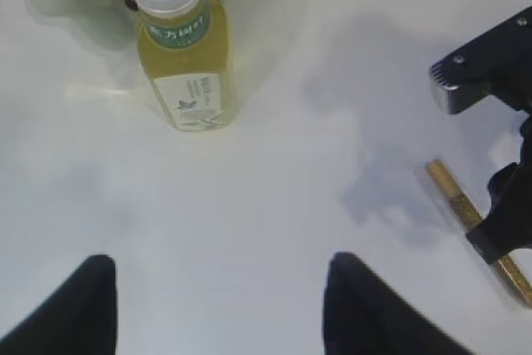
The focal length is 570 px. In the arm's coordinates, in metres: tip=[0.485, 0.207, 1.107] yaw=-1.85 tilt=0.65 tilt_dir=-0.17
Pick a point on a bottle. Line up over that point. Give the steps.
Bottle: at (182, 27)
Spot straight below the gripper: (248, 304)
Error right in the image: about -0.032 m
Error up in the image: about 0.153 m
Image right, in the arm's axes = (cos(yaw), sin(yaw)) = (cos(-1.85), sin(-1.85)) = (-0.276, -0.961)
Image up, in the arm's axes = (-sin(yaw), cos(yaw)) = (0.961, -0.276)
Move = error right * image right + error up * image up = -0.032 * (-0.276, -0.961) + 0.153 * (0.961, -0.276) = (0.156, -0.011) m
New position = tip + move = (0.485, 0.207) + (0.156, -0.011) = (0.641, 0.196) m
Distance to move = sqrt(0.156^2 + (-0.011)^2) = 0.156 m
Lined up before the move (within 0.02 m)? 0.156 >= 0.02, so no
